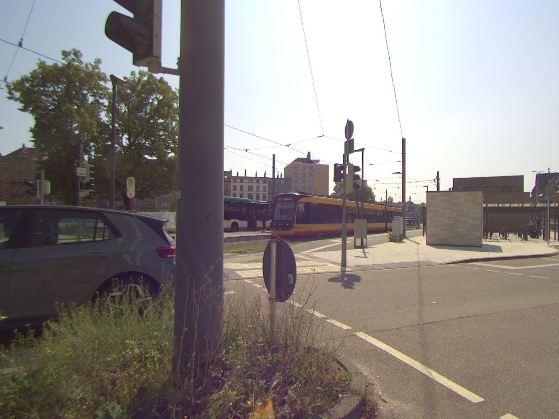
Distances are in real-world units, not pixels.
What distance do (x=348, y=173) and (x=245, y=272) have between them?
434 cm

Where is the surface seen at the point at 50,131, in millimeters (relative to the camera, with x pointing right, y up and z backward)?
(-28796, 9381, -44650)

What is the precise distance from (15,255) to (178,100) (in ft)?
9.19

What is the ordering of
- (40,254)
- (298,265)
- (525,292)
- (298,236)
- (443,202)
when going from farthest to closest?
(298,236), (443,202), (298,265), (525,292), (40,254)

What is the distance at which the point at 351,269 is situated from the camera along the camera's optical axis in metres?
9.88

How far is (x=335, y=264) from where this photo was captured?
10.8m

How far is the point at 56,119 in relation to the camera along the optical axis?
37547mm

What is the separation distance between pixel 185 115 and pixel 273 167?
30034mm

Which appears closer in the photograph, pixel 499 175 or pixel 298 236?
pixel 298 236

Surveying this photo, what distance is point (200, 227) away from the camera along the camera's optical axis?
8.02 ft

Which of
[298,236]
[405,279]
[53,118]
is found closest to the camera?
[405,279]

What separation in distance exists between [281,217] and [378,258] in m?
13.9

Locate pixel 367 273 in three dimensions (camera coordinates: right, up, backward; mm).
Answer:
(2350, -1660, -9084)

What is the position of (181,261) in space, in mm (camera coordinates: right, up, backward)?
(-1253, -640, -4469)

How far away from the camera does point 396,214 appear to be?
67.2 ft

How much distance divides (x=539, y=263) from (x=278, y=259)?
37.3ft

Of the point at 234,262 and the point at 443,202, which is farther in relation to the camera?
the point at 443,202

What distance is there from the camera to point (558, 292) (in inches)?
257

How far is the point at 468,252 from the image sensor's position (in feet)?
42.6

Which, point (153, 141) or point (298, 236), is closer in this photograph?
point (298, 236)

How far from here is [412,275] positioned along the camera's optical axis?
28.4 feet

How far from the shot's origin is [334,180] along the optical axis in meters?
10.9

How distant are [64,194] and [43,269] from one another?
4297 centimetres
